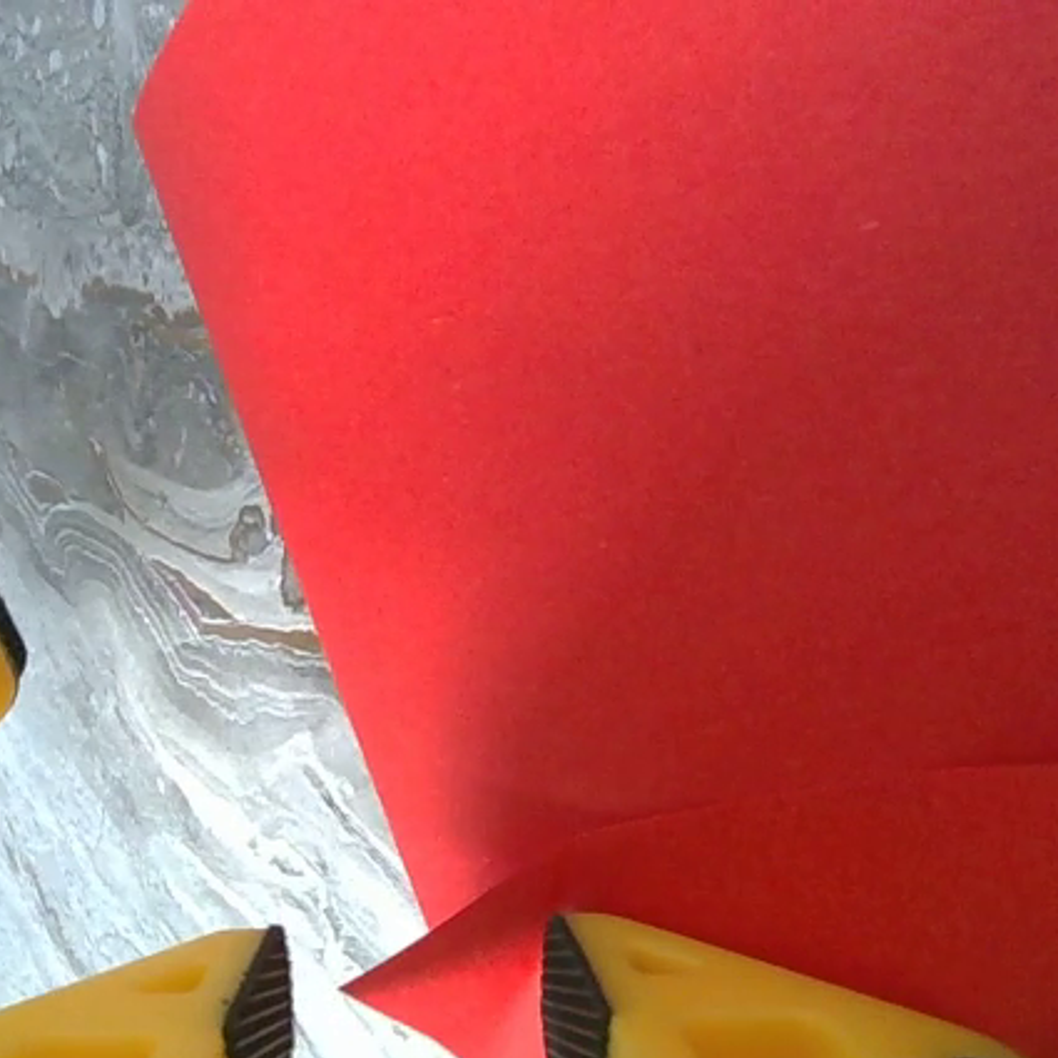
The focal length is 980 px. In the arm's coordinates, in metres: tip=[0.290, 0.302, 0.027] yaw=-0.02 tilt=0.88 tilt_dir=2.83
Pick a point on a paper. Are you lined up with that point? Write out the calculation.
Paper: at (728, 424)
Spot straight below the gripper: (480, 933)
Gap right in the picture ≈ 0.023 m
Gap up in the picture ≈ 0.051 m
Picture right, in the arm's axes = (cos(yaw), sin(yaw)) = (cos(-0.02), sin(-0.02)) = (1.000, -0.020)
Picture up, in the arm's axes = (-sin(yaw), cos(yaw)) = (0.020, 1.000)
Move = gap right * picture right + gap up * picture up = 0.023 * (1.000, -0.020) + 0.051 * (0.020, 1.000) = (0.024, 0.051) m
Target = tip + move = (0.290, 0.302) + (0.024, 0.051) = (0.314, 0.353) m
Length of the move = sqrt(0.024^2 + 0.051^2) = 0.056 m
Lined up (within 0.02 m)? 0.056 >= 0.02, so no
